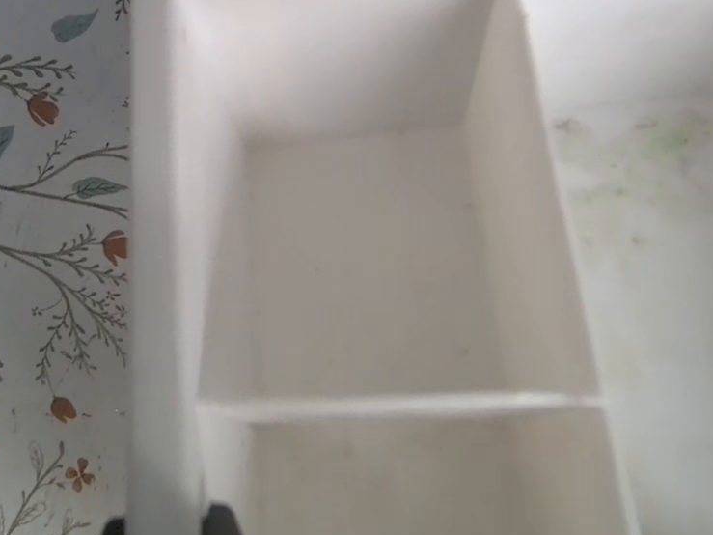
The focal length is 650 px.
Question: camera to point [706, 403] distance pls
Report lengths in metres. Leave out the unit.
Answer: 0.162

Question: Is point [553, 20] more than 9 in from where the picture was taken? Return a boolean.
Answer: false

